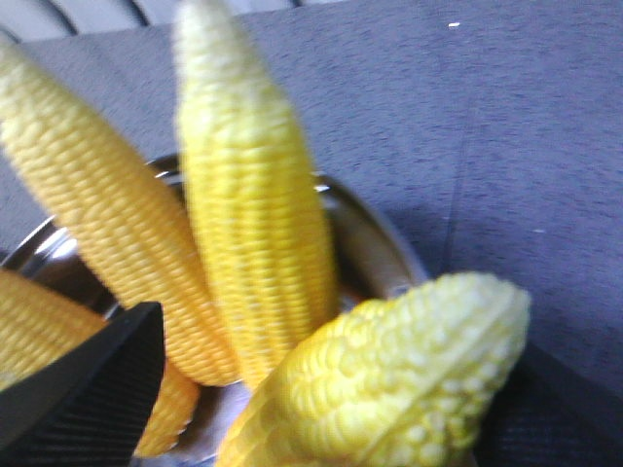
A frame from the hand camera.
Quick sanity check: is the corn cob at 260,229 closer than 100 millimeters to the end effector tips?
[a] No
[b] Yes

b

